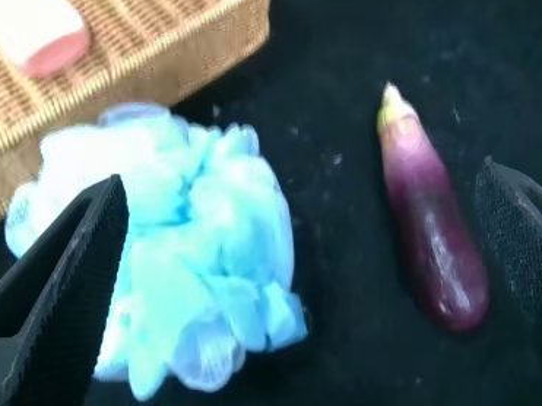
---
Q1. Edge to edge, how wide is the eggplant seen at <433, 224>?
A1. 39 mm

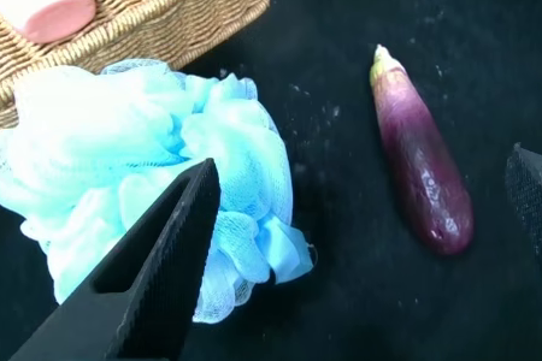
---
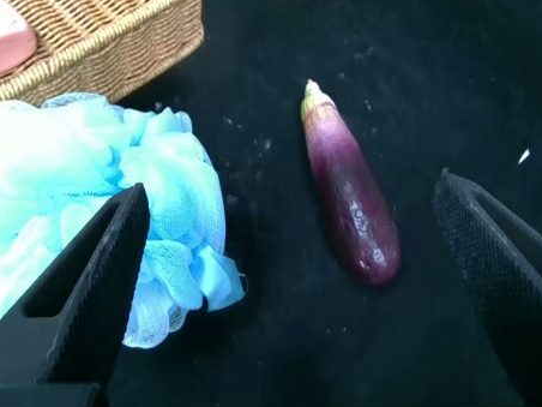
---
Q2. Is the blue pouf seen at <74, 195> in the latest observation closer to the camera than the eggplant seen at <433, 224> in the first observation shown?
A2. yes

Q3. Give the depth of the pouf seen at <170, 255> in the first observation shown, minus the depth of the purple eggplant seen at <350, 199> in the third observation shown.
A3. -71 mm

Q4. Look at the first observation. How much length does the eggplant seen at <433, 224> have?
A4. 172 mm

